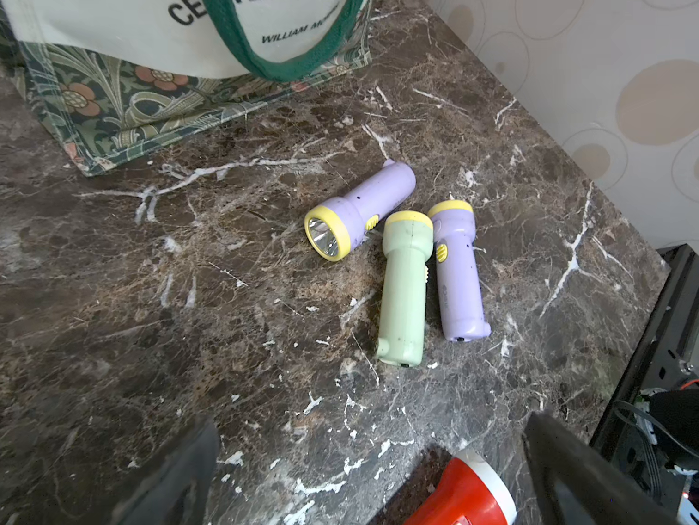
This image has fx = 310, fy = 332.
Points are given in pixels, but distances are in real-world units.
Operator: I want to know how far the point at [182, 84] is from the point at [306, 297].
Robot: 17.7 cm
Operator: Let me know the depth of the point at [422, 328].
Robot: 24.4 cm
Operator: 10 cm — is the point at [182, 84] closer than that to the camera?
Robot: no
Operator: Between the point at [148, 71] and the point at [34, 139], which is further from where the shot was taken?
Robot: the point at [34, 139]
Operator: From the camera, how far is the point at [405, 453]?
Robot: 23.3 cm
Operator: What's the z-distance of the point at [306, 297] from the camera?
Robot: 26.2 cm
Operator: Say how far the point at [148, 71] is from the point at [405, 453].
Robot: 31.4 cm
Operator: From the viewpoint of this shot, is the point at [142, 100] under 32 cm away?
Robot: yes
